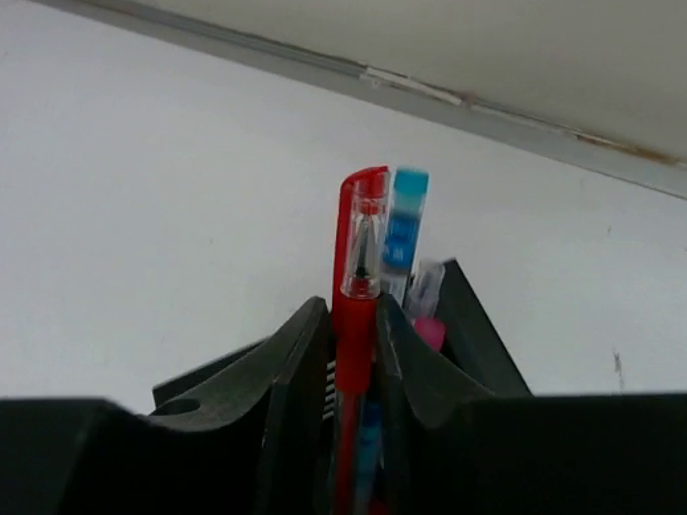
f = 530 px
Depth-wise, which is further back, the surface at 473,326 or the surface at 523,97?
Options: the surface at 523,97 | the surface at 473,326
the surface at 523,97
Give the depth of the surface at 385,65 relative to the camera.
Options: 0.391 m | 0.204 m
0.391 m
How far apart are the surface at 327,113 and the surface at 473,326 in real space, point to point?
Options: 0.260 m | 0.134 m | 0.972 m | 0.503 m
0.260 m
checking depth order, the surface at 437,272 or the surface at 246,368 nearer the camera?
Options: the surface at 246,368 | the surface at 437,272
the surface at 246,368
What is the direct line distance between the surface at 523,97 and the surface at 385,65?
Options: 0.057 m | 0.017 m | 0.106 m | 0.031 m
0.106 m
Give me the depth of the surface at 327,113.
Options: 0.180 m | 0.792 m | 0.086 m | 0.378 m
0.378 m
